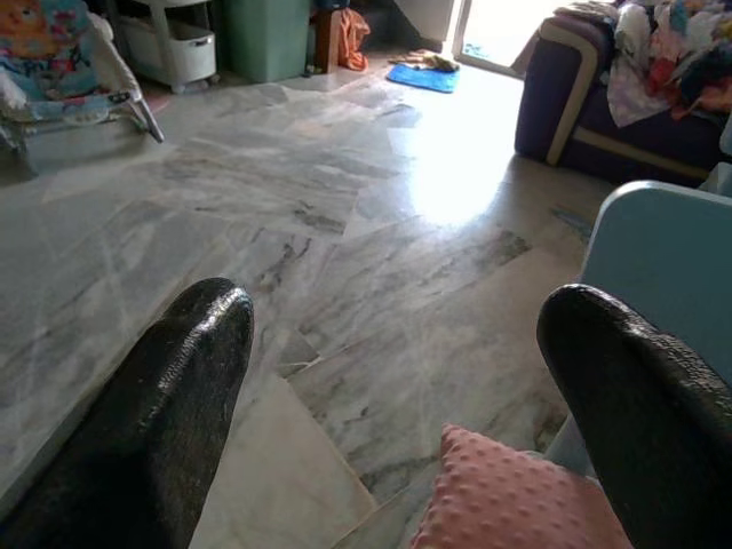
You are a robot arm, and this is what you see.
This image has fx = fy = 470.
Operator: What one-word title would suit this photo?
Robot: Indoors
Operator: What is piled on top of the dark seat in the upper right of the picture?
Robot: A heap of clothes or fabric
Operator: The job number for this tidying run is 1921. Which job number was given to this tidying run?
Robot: 1921
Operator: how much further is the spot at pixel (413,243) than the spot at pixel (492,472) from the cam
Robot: 0.893 metres
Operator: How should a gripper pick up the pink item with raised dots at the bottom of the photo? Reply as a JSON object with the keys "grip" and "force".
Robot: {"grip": "pinch a corner or edge", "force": "gentle"}
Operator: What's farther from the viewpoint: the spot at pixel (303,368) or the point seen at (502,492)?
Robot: The spot at pixel (303,368)
